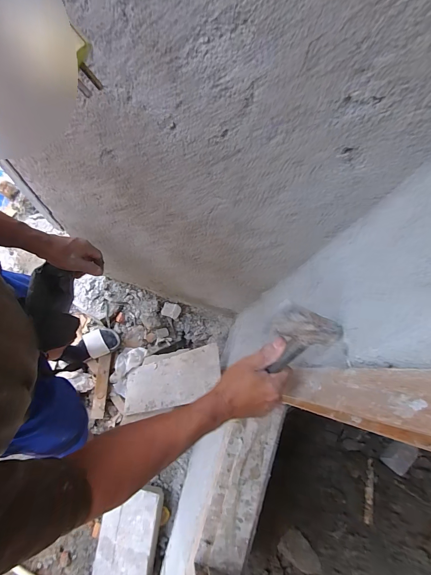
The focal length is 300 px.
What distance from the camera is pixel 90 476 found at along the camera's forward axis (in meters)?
0.299

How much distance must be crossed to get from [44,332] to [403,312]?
0.506 metres

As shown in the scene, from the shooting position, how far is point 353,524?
1.093m

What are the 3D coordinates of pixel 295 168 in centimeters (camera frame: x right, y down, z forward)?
(8.6, -13.6, 38.0)

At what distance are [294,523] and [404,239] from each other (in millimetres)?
1161

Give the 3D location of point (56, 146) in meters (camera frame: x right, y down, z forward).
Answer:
(-0.253, -0.218, 0.448)

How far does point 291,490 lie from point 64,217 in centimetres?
119.2

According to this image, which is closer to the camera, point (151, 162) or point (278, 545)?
point (151, 162)

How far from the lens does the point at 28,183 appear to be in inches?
22.99

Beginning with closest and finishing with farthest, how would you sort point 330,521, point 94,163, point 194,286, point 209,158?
1. point 209,158
2. point 94,163
3. point 194,286
4. point 330,521

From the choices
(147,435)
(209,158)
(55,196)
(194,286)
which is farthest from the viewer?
(194,286)

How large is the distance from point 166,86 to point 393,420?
364 mm

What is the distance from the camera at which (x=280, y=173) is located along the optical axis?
0.392 m

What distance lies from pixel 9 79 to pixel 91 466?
1.532ft

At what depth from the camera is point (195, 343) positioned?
1.245 metres

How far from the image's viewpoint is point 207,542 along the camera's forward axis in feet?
1.997

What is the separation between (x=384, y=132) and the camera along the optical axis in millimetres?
312

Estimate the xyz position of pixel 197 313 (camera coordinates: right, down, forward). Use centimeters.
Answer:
(-9.3, 11.5, 123.3)

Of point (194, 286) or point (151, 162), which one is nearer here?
point (151, 162)

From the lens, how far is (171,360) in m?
1.082

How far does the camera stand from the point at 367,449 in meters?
1.169

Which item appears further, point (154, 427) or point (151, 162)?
point (151, 162)

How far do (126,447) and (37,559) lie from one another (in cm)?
115.3
